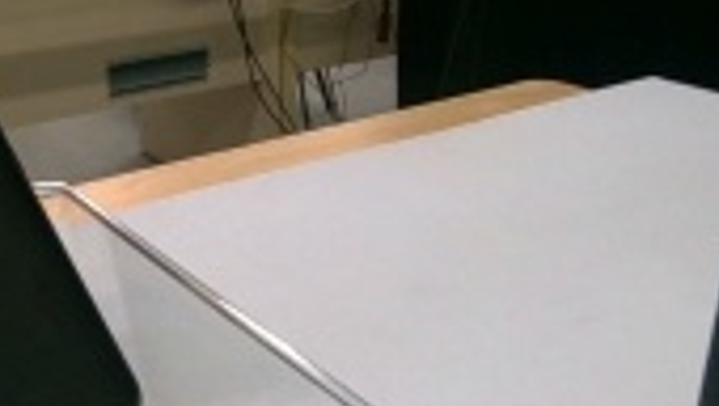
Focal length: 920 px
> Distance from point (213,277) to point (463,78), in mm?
Approx. 1261mm
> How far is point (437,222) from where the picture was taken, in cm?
Approx. 50.1cm
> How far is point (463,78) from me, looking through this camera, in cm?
Approx. 164.1cm
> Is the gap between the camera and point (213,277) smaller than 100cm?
Yep
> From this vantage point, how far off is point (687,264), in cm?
Approx. 47.2cm
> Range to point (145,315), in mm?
Approx. 290mm
